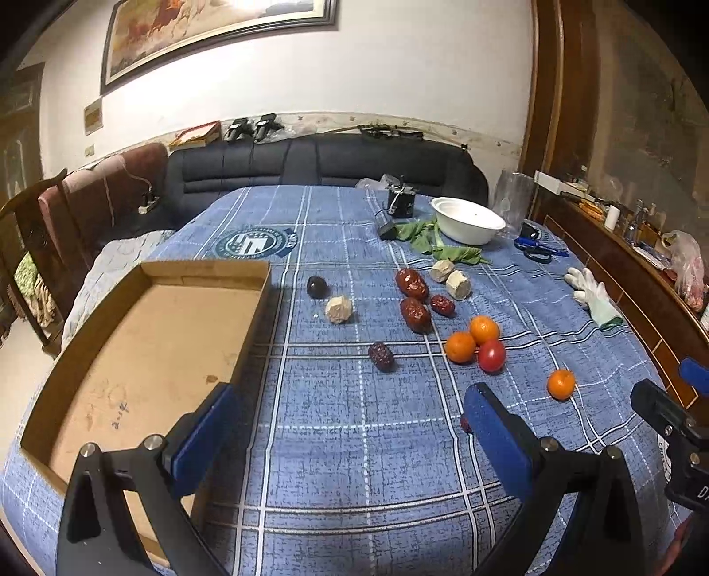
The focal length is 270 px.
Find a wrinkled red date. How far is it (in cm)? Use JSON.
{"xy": [410, 281], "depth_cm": 31.3}
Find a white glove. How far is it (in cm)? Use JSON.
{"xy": [582, 282], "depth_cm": 35.8}
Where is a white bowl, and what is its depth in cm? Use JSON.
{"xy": [464, 228], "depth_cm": 41.7}
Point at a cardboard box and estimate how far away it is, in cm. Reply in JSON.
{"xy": [173, 331], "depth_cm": 24.5}
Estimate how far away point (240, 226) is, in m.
0.460
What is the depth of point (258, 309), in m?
0.248
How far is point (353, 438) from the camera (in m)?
0.184
